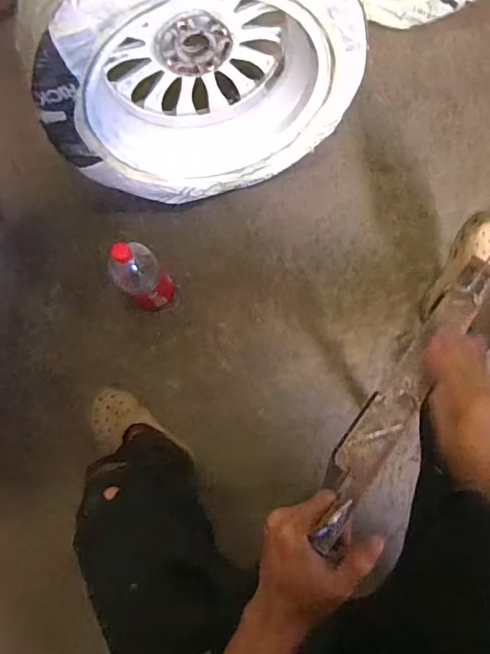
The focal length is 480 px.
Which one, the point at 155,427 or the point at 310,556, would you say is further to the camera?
the point at 155,427

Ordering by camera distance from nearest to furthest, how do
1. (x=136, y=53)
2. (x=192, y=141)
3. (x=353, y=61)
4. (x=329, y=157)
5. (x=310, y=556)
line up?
(x=310, y=556) → (x=353, y=61) → (x=136, y=53) → (x=192, y=141) → (x=329, y=157)

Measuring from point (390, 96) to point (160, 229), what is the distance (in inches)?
27.26

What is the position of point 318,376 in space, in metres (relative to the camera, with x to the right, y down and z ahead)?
(0.161, 0.104, 1.048)

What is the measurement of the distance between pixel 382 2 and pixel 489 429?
128.4 cm

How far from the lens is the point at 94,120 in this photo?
854 millimetres

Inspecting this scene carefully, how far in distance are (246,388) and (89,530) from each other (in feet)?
1.839

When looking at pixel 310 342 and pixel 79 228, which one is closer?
pixel 310 342

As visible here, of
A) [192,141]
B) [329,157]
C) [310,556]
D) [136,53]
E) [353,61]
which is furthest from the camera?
[329,157]

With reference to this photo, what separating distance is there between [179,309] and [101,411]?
26.5 cm

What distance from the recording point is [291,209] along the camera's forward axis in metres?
1.138

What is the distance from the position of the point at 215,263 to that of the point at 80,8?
23.64 inches

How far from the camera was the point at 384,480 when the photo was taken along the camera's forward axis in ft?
3.193

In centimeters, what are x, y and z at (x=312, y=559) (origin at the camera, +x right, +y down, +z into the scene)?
(5.1, 16.7, 36.8)

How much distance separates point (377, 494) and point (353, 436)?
0.625m

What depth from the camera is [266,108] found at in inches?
40.90

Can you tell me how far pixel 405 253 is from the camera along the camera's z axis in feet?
3.537

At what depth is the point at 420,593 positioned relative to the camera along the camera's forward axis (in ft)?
1.755

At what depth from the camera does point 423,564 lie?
0.553m

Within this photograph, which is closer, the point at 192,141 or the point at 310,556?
the point at 310,556

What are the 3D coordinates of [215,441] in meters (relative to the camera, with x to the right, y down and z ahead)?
(-0.057, 0.236, 1.065)

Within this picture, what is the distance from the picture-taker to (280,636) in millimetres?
380

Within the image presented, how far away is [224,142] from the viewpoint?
106.3cm
